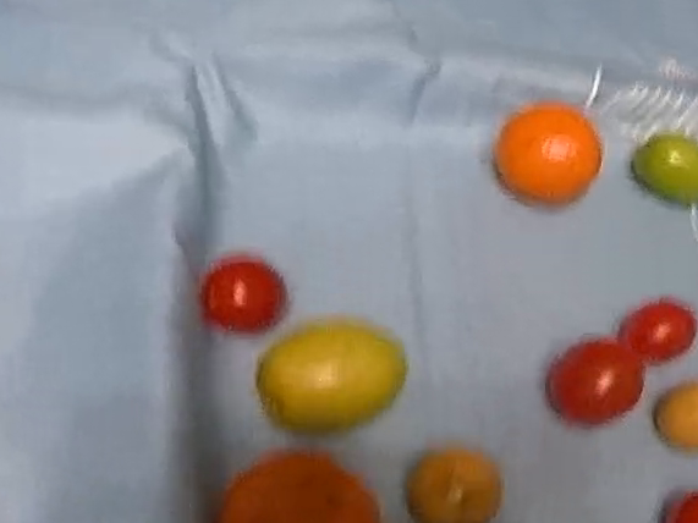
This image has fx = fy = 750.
**When passing the yellow-green fruit at (x=333, y=374) over to the tomato at (x=597, y=379), does the object travel leftward in the photo?
(a) no
(b) yes**
(a)

**In pixel coordinates, is x of the tomato at (x=597, y=379) minus x of the yellow-green fruit at (x=333, y=374) negative or positive?
(a) positive
(b) negative**
(a)

